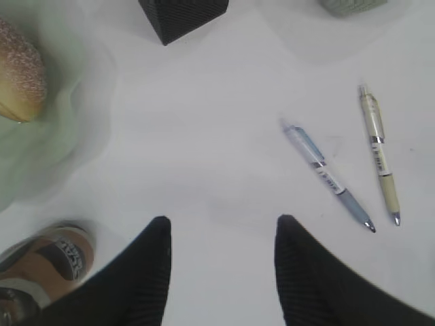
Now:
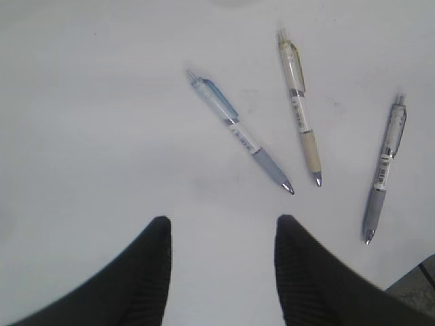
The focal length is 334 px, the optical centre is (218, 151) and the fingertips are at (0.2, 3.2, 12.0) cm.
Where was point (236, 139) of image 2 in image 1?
[323, 180]
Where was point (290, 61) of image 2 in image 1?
[372, 111]
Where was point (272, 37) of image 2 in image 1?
[354, 91]
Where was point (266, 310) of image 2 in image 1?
out of view
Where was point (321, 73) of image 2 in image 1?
[399, 122]
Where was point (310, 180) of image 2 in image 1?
[390, 219]
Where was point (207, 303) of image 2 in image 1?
out of view
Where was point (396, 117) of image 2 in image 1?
out of view
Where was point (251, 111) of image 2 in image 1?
[335, 155]
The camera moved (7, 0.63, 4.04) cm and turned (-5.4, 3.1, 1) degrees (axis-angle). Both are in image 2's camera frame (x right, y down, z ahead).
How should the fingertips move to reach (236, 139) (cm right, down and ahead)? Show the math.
Same point in image 1: (323, 180)
Lens distortion: small
With the camera's turn undone = (323, 180) rotated by (5.4, -3.1, -1) degrees = (303, 147)
Shift in x = 303 - 236 = 67 px
Pixels from centre = 303 - 218 = 85 px
Depth = (focal length * move right - pixels from centre * move ahead) / shift = (334 * 7 - 85 * 4.04) / 67 = (2338 - 343.4) / 67 = 1994.6 / 67 = 29.8 cm
Right of the camera = (x - centre x) * depth / focal length = (236 - 218) * 29.8 / 334 = 1.6 cm
Down from the camera = (y - centre y) * depth / focal length = (139 - 151) * 29.8 / 334 = -1.1 cm
From the fingertips = (right, down, depth) - fingertips = (1.6, -1.1, 29.8) - (0.2, 3.2, 12.0) = (1.4, -4.3, 17.8) cm
If I closed now, would that point be between the fingertips? no
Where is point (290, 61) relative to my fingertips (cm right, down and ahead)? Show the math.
Same point in image 1: (372, 111)
Lens distortion: small
With the camera's turn undone = (372, 111) rotated by (5.4, -3.1, -1) degrees = (352, 77)
Shift in x = 352 - 290 = 62 px
Pixels from centre = 352 - 218 = 134 px
Depth = (focal length * move right - pixels from centre * move ahead) / shift = (334 * 7 - 134 * 4.04) / 62 = (2338 - 541.36) / 62 = 1796.64 / 62 = 29.0 cm
Right of the camera = (x - centre x) * depth / focal length = (290 - 218) * 29.0 / 334 = 6.3 cm
Down from the camera = (y - centre y) * depth / focal length = (61 - 151) * 29.0 / 334 = -7.8 cm
From the fingertips = (right, down, depth) - fingertips = (6.3, -7.8, 29.0) - (0.2, 3.2, 12.0) = (6.1, -11.0, 17.0) cm
If I closed now, would that point be between the fingertips? no
